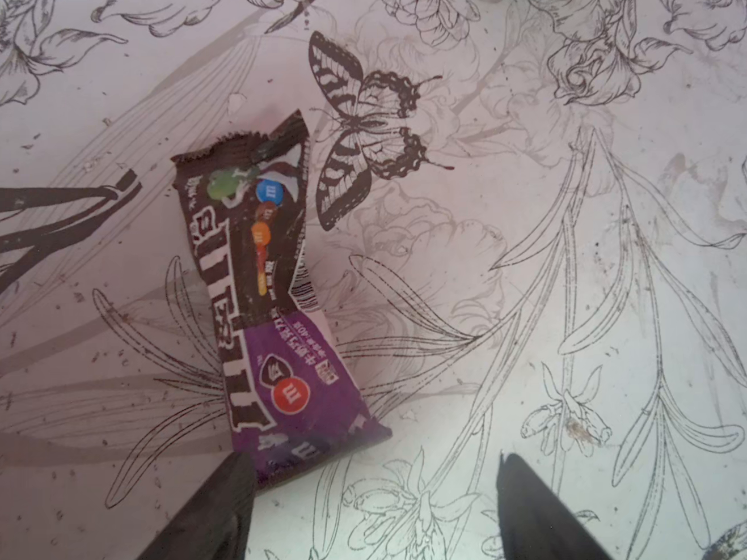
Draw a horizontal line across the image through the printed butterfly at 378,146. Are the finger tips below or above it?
Below.
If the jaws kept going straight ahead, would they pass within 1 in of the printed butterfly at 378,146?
No.
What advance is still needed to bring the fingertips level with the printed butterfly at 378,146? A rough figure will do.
Approx. 0.11 m.
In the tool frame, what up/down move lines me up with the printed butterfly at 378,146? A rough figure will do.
Up: 0.05 m.
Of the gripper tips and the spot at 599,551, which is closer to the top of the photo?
The gripper tips.
